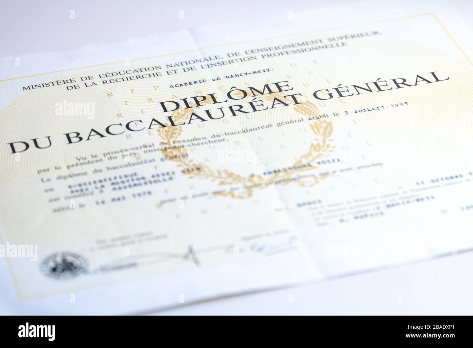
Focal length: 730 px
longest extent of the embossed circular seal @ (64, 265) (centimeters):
2.2
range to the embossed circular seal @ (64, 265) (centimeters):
35.1
